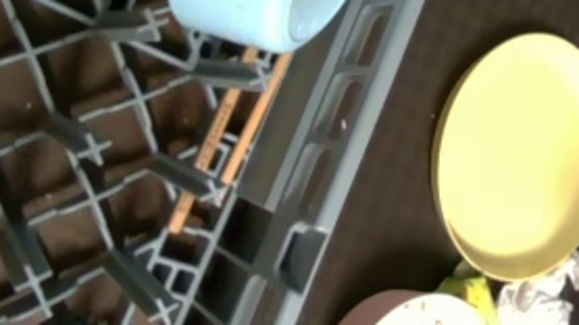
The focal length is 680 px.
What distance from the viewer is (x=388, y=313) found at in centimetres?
42.0

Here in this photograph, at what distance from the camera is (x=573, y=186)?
1.714 ft

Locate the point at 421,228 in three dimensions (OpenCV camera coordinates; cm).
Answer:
(9.3, 4.5, 46.7)

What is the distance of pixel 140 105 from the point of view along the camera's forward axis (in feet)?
1.18

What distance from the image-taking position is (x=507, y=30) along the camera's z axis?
475 millimetres

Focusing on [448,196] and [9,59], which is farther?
[448,196]

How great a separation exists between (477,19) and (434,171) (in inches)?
4.44

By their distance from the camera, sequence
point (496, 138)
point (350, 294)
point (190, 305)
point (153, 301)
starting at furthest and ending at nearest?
point (496, 138) → point (350, 294) → point (190, 305) → point (153, 301)

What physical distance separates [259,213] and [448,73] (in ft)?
0.57

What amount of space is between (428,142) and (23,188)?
247 millimetres

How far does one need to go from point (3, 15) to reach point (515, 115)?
0.34 metres

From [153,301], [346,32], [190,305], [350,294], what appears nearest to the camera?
[153,301]

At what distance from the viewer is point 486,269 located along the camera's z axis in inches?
18.84

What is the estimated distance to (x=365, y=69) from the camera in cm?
33.0

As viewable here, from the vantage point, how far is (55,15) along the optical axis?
341 mm

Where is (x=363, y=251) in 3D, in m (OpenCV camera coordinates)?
(0.050, 0.057, 0.448)

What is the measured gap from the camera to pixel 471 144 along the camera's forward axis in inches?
18.62

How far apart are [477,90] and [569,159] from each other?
116 millimetres

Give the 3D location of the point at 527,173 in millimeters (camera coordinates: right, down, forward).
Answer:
(183, 10, 502)

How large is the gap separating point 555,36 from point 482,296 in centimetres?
19.8

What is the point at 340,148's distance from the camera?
0.32 meters

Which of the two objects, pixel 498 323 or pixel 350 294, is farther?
pixel 498 323

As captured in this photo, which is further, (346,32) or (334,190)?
(346,32)
